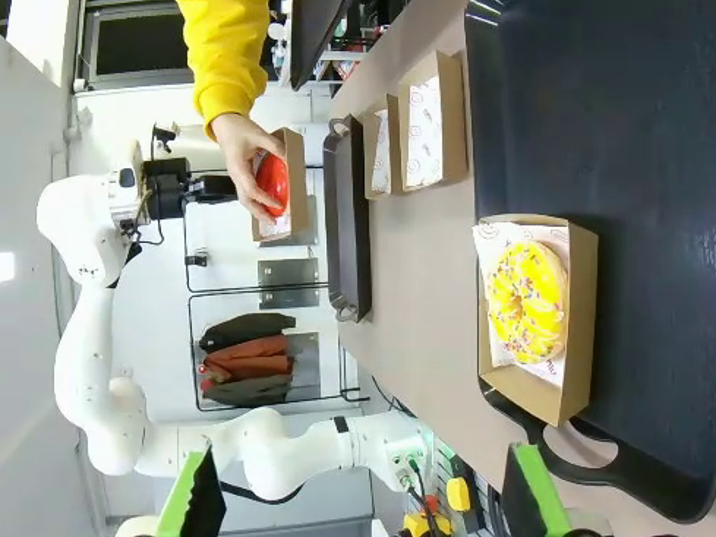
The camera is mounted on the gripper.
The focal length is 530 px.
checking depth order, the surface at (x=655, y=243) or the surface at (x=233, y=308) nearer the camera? The surface at (x=655, y=243).
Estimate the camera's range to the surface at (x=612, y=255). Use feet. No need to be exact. 1 foot.
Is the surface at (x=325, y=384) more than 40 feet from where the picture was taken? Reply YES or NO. NO.
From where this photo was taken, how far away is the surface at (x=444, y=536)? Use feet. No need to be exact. 3 feet.
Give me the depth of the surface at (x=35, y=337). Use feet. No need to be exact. 11 feet.
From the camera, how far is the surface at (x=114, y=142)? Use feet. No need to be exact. 14 feet.
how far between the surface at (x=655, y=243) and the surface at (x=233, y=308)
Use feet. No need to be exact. 14 feet.
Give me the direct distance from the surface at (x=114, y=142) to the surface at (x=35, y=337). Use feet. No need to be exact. 6 feet.
